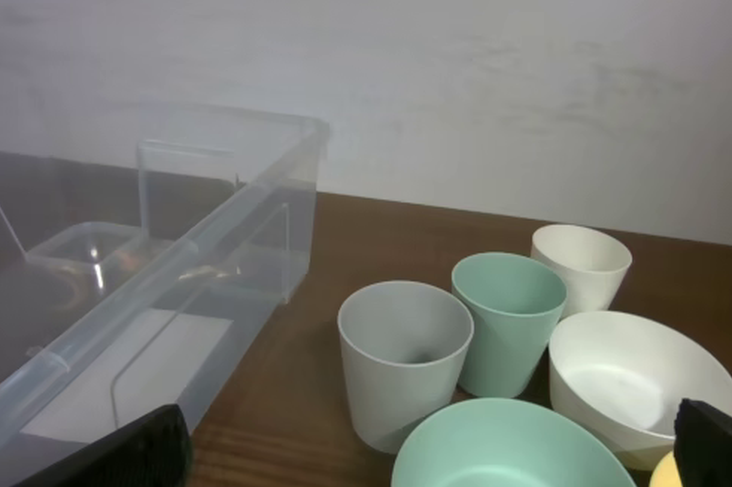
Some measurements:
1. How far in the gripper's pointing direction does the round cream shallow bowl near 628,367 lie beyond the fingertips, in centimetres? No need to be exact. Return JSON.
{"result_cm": 23}
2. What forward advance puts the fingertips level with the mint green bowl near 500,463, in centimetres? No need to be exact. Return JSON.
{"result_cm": 13}
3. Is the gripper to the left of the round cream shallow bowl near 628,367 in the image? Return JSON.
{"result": true}
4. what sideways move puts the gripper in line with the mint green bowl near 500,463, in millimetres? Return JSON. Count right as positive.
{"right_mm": 45}
